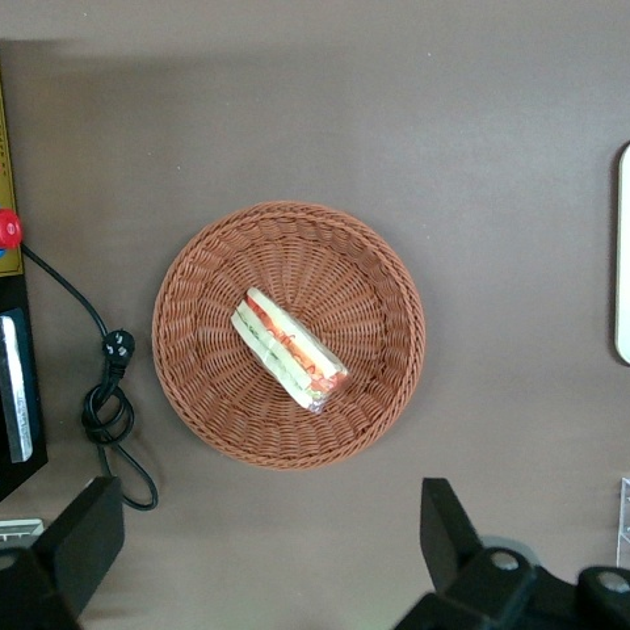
The left/right displacement of the round reddish-brown basket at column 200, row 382 relative to the tool tip is 11.8 cm left.
Straight-line range from the fingertips to the sandwich: 34.2 cm.
